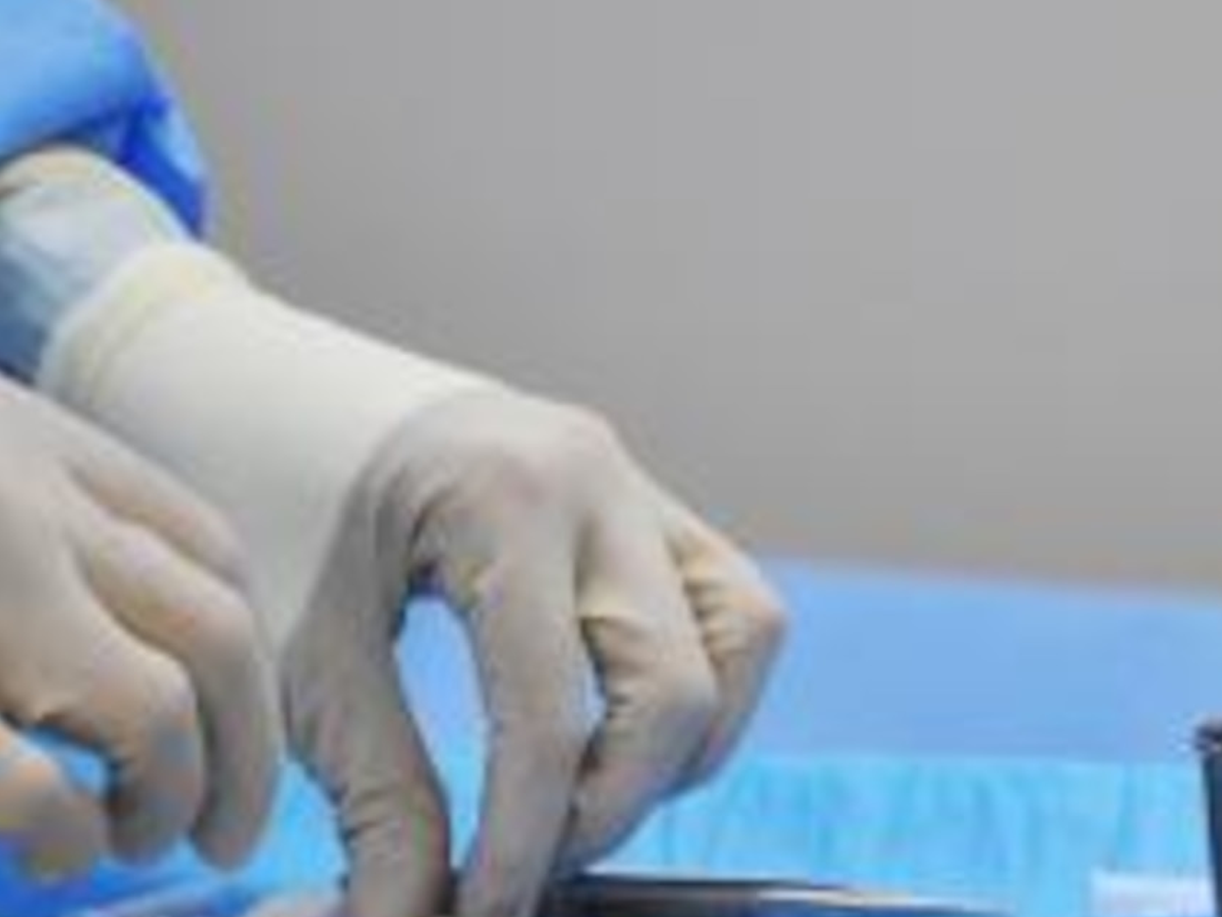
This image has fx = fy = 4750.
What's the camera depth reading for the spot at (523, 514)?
115 centimetres
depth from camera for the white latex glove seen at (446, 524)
116 centimetres
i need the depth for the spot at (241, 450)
120 centimetres
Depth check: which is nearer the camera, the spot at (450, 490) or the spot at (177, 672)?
the spot at (177, 672)
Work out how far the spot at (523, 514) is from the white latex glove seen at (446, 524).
2 centimetres
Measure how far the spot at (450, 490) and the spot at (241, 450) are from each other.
7 centimetres
